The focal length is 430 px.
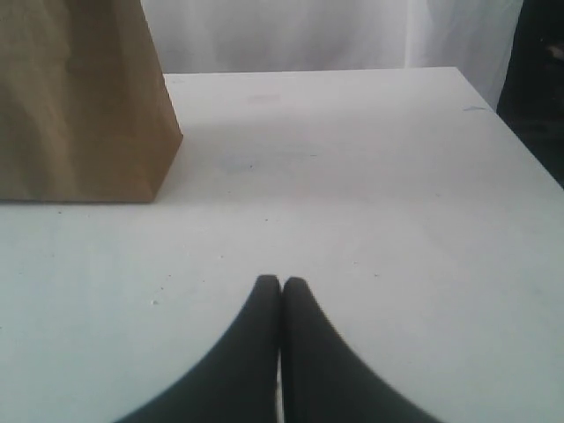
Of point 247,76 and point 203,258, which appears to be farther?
point 247,76

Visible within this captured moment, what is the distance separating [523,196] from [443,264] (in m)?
0.124

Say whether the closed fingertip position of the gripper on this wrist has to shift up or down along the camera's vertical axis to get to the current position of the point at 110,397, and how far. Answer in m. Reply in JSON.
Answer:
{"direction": "down", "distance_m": 0.091}

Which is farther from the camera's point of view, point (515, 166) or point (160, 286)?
point (515, 166)

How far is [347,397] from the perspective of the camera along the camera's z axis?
0.065 metres

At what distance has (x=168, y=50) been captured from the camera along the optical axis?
2.462 feet

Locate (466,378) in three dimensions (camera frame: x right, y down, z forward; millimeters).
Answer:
(109, 109, 257)

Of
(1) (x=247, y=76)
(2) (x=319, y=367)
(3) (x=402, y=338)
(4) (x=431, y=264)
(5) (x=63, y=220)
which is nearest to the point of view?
(2) (x=319, y=367)

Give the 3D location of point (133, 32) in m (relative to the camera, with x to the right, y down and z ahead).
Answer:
(-0.123, -0.134, 0.366)

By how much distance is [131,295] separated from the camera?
0.330 m

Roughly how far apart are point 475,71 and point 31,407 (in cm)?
79.0

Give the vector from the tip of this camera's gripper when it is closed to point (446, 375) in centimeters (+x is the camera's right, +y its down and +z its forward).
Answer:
(9.9, 7.6, 13.9)

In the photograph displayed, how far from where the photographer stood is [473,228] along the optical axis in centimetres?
36.5

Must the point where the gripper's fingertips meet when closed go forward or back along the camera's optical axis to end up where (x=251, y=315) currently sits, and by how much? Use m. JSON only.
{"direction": "back", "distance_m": 0.028}

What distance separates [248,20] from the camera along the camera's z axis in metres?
0.726

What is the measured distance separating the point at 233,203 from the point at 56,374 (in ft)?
0.653

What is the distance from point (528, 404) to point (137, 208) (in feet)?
1.128

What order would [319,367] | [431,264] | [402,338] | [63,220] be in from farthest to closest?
[63,220], [431,264], [402,338], [319,367]

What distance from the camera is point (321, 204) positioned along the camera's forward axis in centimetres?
40.6

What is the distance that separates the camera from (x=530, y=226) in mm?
362

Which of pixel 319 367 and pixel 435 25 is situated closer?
pixel 319 367

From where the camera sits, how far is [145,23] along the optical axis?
0.398 meters

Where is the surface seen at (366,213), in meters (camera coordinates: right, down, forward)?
(0.077, 0.019, 0.391)

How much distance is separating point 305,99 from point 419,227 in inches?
11.76

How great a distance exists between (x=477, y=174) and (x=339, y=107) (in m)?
0.211

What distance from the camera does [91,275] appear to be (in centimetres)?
35.1

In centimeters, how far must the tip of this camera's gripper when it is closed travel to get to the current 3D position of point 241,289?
21.3
